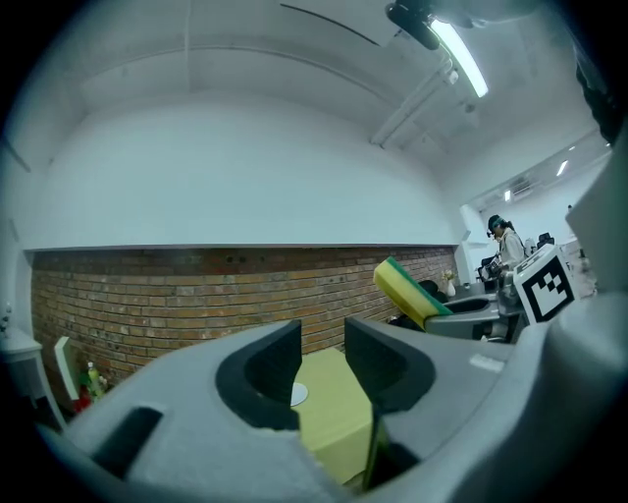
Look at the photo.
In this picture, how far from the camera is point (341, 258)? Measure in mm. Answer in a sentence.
Seen from the camera, point (341, 258) lies at a depth of 1077 millimeters.

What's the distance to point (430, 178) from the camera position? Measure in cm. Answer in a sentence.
Along the camera's viewing axis, point (430, 178) is 206.7 centimeters out.

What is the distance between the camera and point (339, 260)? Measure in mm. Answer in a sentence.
The z-distance from the camera to point (339, 260) is 1062 millimeters.

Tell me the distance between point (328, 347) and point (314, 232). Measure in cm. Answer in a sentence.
The distance from point (328, 347) to point (314, 232) is 74.5 centimeters.

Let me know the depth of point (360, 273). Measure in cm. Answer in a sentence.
From the lens, point (360, 273) is about 111.0 centimeters away.

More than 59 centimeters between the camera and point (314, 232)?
Yes.

